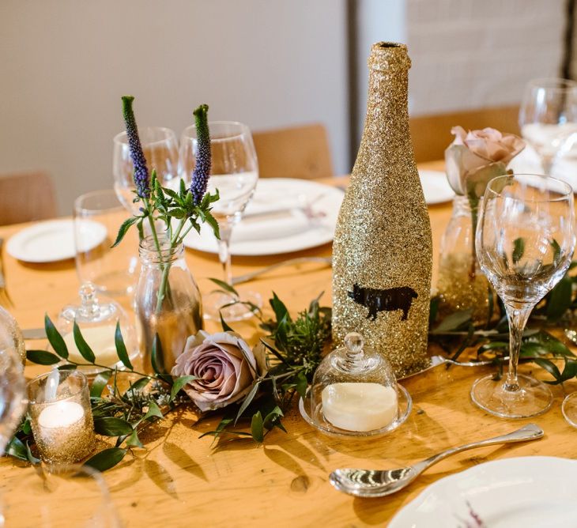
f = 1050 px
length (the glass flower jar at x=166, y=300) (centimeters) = 11.6
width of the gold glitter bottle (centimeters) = 7.8
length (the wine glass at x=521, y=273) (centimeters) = 19.5
